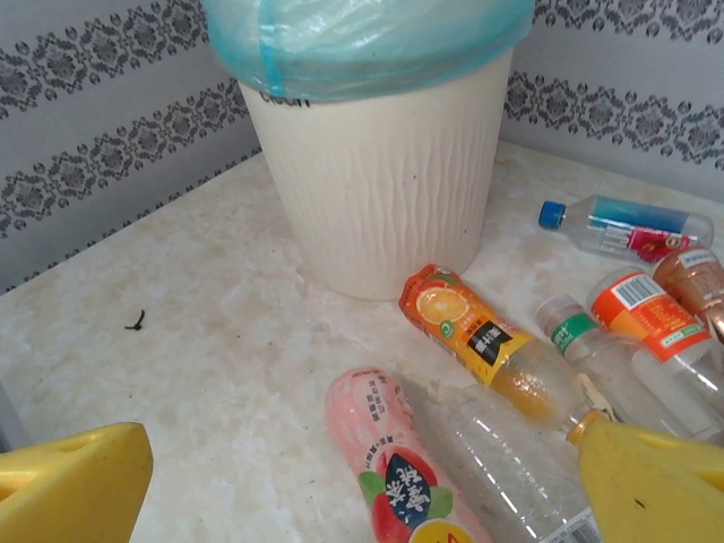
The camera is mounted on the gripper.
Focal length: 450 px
To line up on the pink bottle seen at (390,464), the camera view shows the gripper should go down.
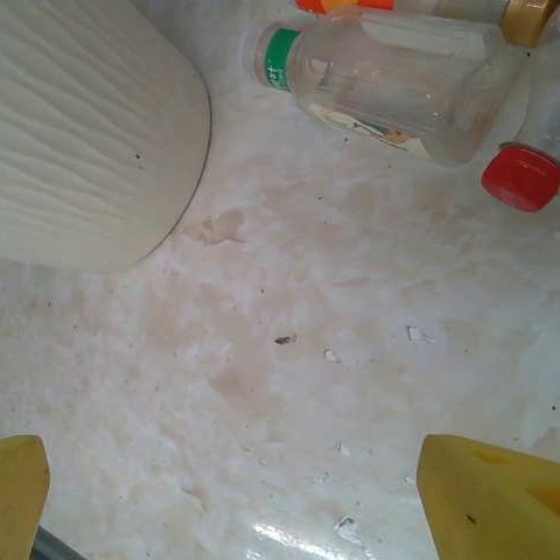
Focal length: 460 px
To line up on the red cap, the camera view shows the gripper should go up.
